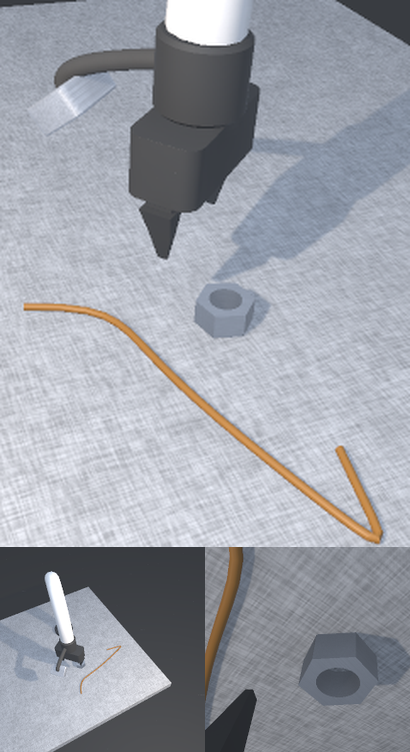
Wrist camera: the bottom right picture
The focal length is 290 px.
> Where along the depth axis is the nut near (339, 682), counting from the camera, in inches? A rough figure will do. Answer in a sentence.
Measured from the camera, the nut near (339, 682) is 7 in away.
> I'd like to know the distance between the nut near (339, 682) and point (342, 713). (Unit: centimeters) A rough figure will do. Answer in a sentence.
The nut near (339, 682) and point (342, 713) are 4 cm apart.
